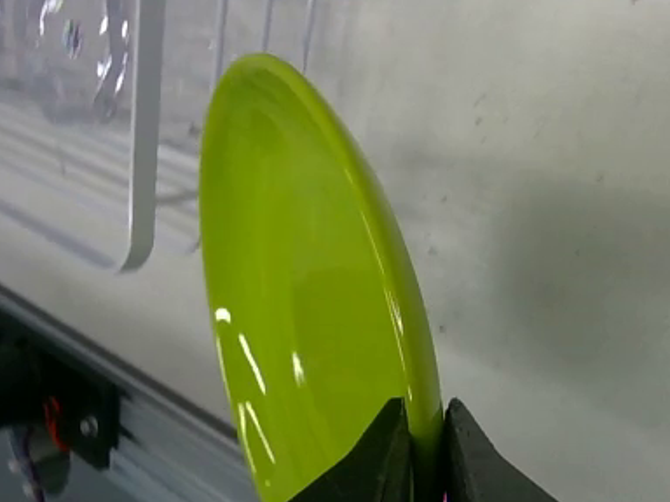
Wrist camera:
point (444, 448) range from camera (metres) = 0.127
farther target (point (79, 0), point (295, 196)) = point (79, 0)
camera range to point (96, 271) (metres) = 0.501
